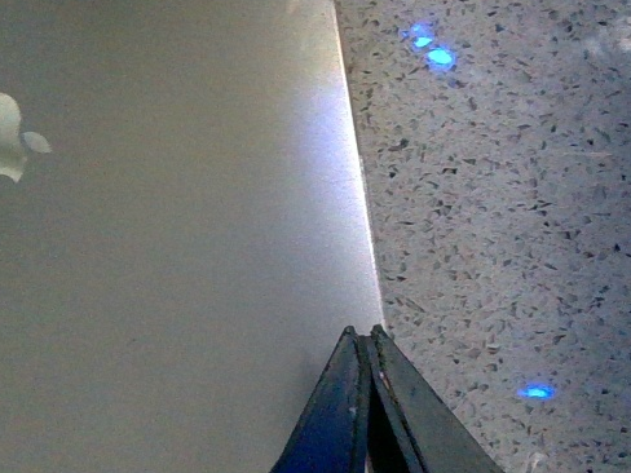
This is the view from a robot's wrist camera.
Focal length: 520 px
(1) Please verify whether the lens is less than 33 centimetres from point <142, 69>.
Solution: Yes
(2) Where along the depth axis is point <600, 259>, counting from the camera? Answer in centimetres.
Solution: 12.7
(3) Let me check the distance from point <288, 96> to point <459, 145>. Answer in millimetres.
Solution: 47
